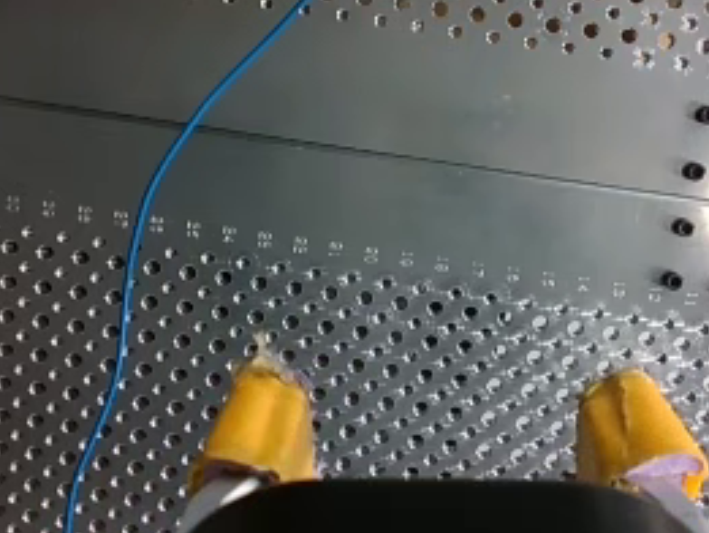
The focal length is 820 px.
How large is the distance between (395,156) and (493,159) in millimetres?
53

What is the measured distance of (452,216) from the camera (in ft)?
1.462

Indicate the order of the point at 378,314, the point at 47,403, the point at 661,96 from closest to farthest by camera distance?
the point at 661,96 < the point at 378,314 < the point at 47,403

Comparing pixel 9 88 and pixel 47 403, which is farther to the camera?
pixel 47 403

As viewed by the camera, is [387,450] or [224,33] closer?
[224,33]

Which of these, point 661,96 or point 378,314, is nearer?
point 661,96

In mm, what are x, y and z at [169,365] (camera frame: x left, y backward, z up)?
(105, -481, -57)

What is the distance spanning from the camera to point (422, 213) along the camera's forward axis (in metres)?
0.448

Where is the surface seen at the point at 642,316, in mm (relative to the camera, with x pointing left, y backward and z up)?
(-160, -443, -28)

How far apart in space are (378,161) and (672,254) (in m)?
0.169

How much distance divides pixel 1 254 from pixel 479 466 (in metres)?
0.295

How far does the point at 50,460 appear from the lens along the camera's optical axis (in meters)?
0.499

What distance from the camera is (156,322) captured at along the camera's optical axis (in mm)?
477

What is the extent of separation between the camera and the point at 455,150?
0.439 meters

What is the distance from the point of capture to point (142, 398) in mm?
488

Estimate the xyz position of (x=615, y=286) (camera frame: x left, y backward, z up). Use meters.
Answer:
(-0.144, -0.441, -0.011)

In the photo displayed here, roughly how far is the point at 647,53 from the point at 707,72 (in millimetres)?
33

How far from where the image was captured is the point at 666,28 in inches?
16.31

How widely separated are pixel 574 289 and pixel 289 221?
16.3cm

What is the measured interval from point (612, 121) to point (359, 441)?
0.229 meters

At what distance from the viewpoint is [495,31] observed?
1.398ft

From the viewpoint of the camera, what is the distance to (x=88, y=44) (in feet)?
1.489

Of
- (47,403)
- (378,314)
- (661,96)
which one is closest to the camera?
(661,96)
